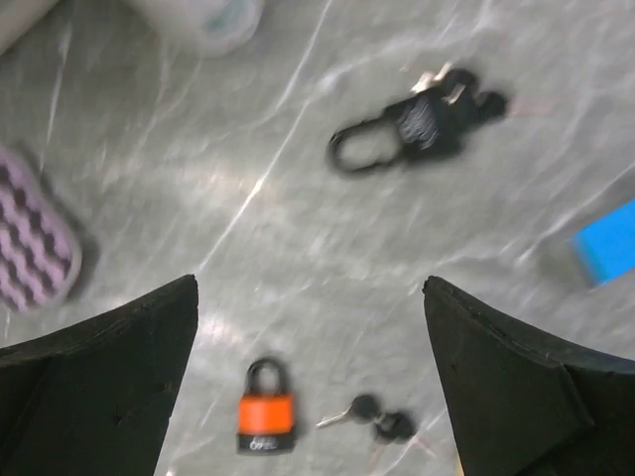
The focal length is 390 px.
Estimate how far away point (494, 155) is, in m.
0.32
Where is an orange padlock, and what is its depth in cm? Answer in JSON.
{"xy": [268, 414], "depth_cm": 30.8}
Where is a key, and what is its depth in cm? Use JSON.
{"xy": [364, 409], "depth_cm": 32.1}
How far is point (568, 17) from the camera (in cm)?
31.3
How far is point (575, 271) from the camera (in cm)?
31.3
